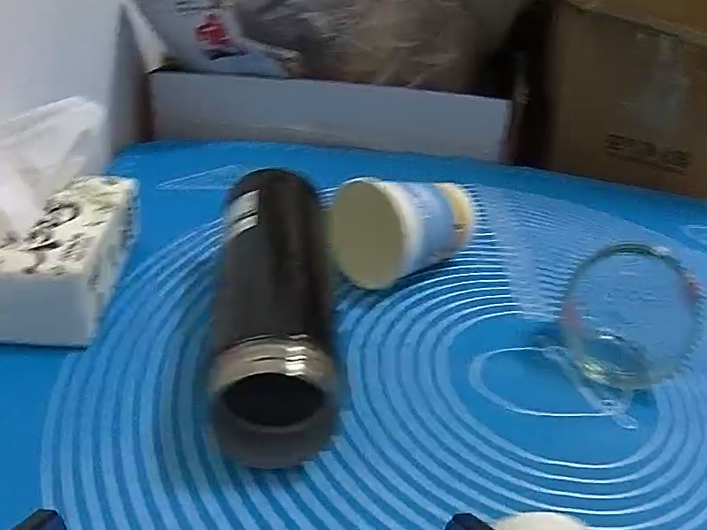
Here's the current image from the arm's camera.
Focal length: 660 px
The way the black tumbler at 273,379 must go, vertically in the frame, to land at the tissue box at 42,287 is up.
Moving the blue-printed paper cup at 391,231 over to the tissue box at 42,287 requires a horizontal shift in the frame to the left.
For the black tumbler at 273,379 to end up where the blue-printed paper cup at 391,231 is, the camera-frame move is 7 cm right, 9 cm up and 12 cm forward.
